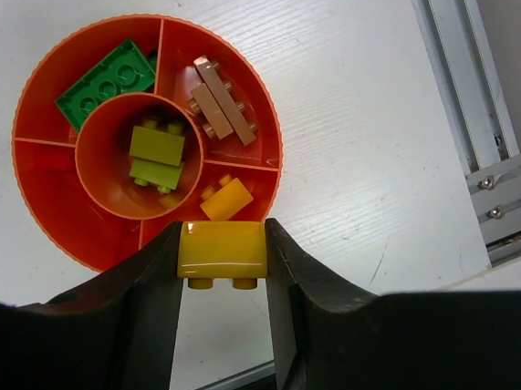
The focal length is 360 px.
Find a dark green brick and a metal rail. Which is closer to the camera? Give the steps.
Dark green brick: pixel (107, 83), depth: about 22.4 cm
Metal rail: pixel (469, 96), depth: about 32.0 cm
Depths: 22.4 < 32.0
Closer: dark green brick
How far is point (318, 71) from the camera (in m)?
0.292
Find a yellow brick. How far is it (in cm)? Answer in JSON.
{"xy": [227, 200], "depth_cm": 23.9}
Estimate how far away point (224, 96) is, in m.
0.228
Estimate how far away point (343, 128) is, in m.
0.298
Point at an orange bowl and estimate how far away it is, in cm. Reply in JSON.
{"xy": [44, 223], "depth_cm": 20.0}
